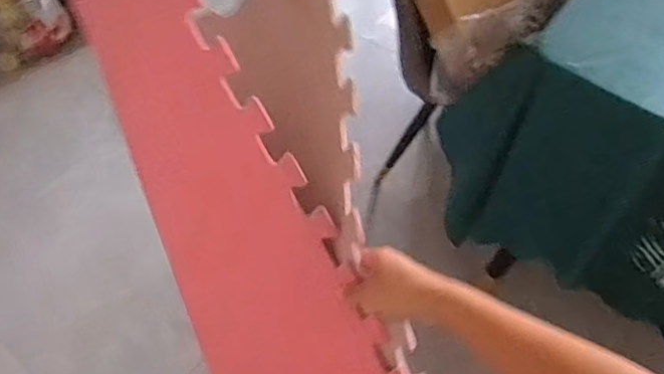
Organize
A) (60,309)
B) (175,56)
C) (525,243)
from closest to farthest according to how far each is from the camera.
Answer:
(175,56) → (525,243) → (60,309)

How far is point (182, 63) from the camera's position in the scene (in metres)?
0.54

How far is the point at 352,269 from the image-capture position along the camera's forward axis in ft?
1.89

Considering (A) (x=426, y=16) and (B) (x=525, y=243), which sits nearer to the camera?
(A) (x=426, y=16)

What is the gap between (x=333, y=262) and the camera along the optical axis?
58.0 centimetres

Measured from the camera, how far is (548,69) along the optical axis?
3.739 feet

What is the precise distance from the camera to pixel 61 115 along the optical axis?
2.14 m

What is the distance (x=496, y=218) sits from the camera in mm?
1432

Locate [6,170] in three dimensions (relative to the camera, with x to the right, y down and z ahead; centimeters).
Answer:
(-119.3, -6.0, 204.8)

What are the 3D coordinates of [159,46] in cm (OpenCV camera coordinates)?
(-16.3, -13.0, 54.4)

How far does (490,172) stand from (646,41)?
15.42 inches

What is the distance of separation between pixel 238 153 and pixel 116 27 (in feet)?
0.57

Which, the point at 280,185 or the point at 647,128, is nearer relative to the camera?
the point at 280,185

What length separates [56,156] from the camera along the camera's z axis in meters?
2.07

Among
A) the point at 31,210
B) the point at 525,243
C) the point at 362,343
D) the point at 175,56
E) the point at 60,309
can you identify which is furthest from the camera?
the point at 31,210

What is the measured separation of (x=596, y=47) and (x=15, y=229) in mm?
1753

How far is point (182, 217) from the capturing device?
63.4 centimetres

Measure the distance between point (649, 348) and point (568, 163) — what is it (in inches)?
19.72

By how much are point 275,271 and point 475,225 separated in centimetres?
97.6

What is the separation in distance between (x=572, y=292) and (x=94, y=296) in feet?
4.16

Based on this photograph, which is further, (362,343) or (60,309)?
(60,309)

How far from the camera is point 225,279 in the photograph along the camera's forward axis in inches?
24.94

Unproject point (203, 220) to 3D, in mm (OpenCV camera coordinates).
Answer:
(-140, 37, 624)
